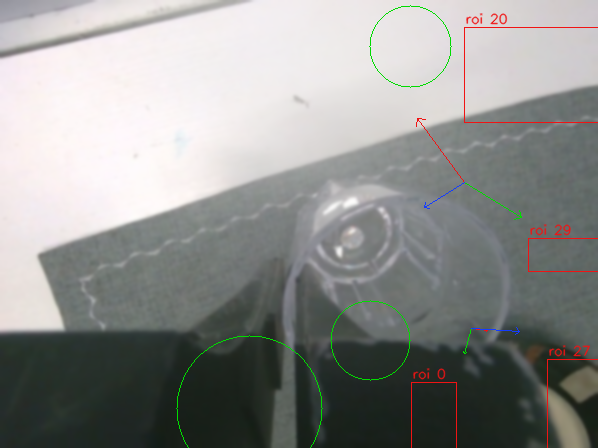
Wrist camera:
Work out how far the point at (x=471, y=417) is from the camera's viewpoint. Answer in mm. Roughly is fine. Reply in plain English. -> I'd estimate 30 mm.
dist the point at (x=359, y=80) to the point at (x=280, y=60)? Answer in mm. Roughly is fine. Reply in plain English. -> Roughly 55 mm.
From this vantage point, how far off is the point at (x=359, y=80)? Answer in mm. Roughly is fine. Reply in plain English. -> Estimated at 252 mm.
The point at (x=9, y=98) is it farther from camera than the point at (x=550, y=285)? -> Nope.
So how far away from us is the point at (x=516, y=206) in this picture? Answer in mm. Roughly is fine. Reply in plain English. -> About 273 mm.
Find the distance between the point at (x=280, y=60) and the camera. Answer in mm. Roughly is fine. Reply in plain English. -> 244 mm.
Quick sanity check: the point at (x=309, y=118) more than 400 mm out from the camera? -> Nope.
